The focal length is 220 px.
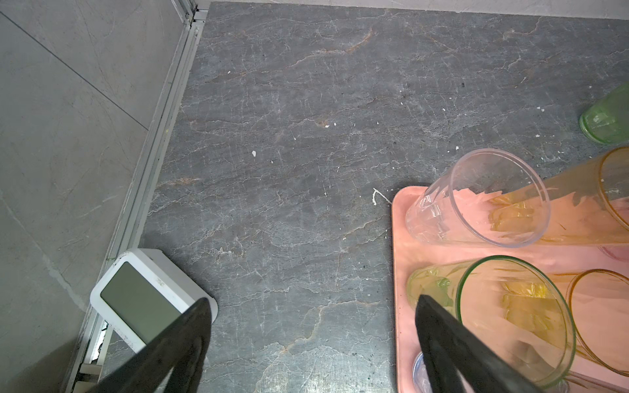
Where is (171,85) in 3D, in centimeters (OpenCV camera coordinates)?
(-29.6, -19.4, 45.6)

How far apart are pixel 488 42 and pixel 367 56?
0.779 feet

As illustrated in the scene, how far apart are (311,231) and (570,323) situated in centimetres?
25.4

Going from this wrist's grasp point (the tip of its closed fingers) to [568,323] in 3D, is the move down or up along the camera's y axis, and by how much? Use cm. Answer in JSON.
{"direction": "down", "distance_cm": 4.3}

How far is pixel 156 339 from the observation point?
69 millimetres

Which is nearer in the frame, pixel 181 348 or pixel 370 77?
pixel 181 348

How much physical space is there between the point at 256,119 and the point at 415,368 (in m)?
0.406

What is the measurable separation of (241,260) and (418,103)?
378 mm

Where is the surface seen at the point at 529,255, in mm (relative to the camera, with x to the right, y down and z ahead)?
(302, 91, 308)

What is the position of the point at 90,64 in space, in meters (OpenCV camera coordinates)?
(-0.328, -0.167, 0.321)

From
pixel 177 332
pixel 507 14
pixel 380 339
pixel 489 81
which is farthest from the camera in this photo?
pixel 507 14

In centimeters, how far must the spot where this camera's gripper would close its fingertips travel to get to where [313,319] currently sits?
22.8

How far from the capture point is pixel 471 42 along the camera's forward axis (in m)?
0.425

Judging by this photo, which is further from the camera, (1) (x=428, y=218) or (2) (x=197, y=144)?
(2) (x=197, y=144)

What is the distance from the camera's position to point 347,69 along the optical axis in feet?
1.348

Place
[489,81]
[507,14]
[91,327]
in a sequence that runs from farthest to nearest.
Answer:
1. [507,14]
2. [489,81]
3. [91,327]

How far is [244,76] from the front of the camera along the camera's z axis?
41.1 centimetres

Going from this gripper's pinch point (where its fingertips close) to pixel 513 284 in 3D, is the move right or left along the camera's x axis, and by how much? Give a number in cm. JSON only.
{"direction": "right", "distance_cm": 17.9}

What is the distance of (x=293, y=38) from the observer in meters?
0.436

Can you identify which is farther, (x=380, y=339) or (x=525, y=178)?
(x=380, y=339)

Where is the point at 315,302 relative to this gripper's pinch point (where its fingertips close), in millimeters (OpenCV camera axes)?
(3, 96, 204)

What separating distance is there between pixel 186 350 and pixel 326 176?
28.7 cm

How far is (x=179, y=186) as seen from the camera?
0.351 meters

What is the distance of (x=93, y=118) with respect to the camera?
0.332 m

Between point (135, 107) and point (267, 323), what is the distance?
417mm

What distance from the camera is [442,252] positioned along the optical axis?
0.310 metres

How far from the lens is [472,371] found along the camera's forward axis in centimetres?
6.2
